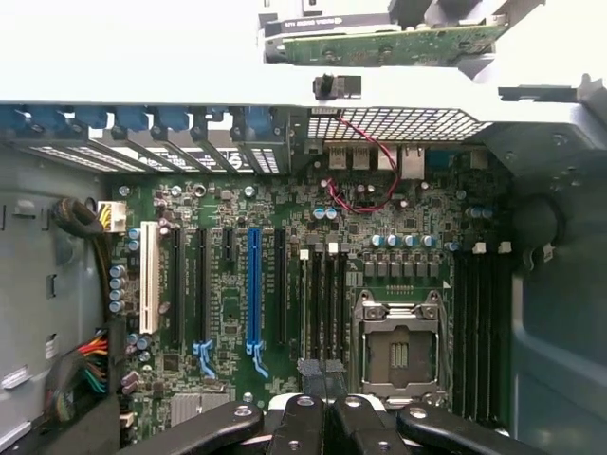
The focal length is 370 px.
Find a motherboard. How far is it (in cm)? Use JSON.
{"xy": [248, 279], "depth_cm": 29.6}
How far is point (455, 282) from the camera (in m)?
0.304
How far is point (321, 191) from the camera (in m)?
0.304
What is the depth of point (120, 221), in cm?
29.1
